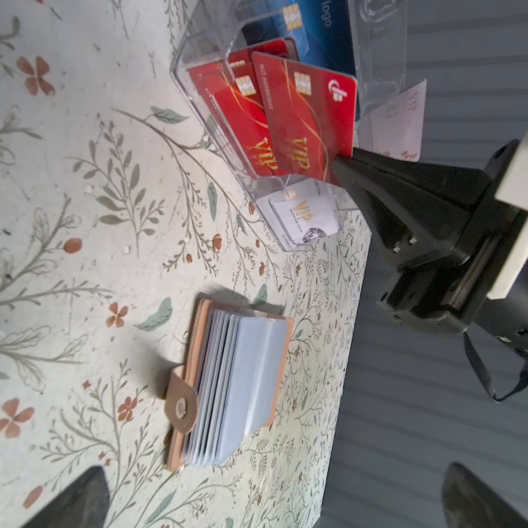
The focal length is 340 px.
How far forward along the tool axis does the blue VIP credit card at (311, 14) sit relative to the gripper's fingertips? Answer in centimetres. Just the number. -> 15.0
Is the blue VIP credit card at (311, 14) on the gripper's right or left side? -> right
how far do the fingers have to go forward to get to the red credit card at (308, 95)
Answer in centimetres. Just the number. -> 12.9
Tell me whether the blue VIP credit card at (311, 14) is above or below the gripper axis in the wrist view, and how far. Answer in centimetres. -> 12.9 up
Give the two-axis move, ignoring depth, that centers the gripper on the red credit card at (308, 95). Answer in centimetres. -> 2.0 right, then 9.4 up
